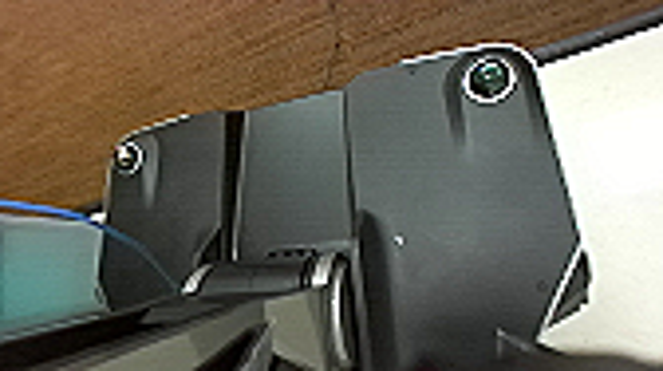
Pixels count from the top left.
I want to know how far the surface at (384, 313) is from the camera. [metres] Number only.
0.398
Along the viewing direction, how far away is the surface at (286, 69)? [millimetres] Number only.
808
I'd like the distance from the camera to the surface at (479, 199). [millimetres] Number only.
406
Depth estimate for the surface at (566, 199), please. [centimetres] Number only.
37.9
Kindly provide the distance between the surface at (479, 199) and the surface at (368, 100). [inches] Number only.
7.4
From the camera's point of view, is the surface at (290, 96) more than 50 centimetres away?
yes
